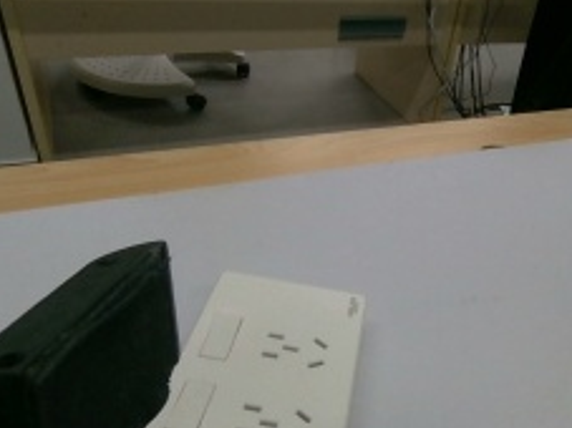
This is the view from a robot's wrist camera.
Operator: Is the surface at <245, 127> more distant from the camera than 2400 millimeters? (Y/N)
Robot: N
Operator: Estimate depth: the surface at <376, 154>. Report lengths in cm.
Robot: about 53.0 centimeters
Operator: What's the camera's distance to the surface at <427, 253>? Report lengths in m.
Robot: about 0.381 meters
